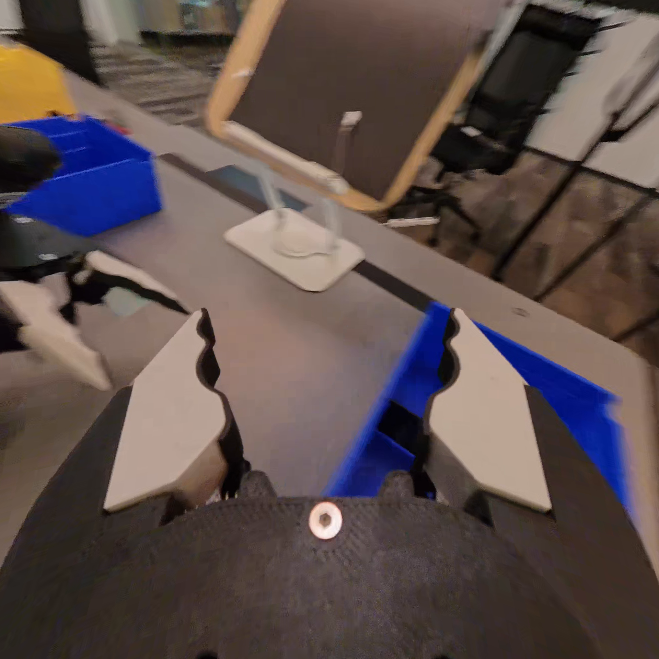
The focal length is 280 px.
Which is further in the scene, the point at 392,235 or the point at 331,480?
the point at 392,235

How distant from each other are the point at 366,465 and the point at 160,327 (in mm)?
327

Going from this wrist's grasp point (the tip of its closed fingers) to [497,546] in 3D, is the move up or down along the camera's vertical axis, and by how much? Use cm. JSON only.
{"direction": "down", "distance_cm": 5.1}

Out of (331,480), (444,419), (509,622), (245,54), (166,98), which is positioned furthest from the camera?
(166,98)

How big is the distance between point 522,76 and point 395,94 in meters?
1.893

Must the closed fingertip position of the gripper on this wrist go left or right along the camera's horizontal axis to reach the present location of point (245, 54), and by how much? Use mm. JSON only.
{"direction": "left", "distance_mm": 125}

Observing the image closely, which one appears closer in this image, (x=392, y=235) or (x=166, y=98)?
(x=392, y=235)

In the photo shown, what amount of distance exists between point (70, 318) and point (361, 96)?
42.1 centimetres

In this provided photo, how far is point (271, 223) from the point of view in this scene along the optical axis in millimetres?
565

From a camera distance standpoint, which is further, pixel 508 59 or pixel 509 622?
pixel 508 59

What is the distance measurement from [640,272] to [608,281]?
41.7cm

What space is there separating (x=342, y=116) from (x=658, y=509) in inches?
24.27

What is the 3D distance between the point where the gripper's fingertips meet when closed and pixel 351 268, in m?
0.386

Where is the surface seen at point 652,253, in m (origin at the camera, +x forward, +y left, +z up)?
(2.263, -2.648, 0.622)

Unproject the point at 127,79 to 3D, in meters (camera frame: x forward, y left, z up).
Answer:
(2.941, 2.149, 2.664)

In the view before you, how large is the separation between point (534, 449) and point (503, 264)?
82.02 inches

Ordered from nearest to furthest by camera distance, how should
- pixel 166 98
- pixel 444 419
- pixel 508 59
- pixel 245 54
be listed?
1. pixel 444 419
2. pixel 245 54
3. pixel 508 59
4. pixel 166 98

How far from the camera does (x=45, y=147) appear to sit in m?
0.194

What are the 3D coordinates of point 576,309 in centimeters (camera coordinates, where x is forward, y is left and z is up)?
(168.1, -150.2, 12.4)

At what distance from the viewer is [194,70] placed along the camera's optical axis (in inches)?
136.09

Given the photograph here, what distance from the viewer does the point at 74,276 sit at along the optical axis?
0.869ft

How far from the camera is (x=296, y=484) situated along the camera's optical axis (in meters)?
0.293

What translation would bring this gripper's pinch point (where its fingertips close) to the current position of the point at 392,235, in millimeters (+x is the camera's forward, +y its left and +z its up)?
(458, -138, 192)

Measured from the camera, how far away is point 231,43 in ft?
14.277

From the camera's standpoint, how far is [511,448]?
66 millimetres

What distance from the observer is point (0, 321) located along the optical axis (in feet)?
0.615

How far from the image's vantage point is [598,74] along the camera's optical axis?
2.774 metres
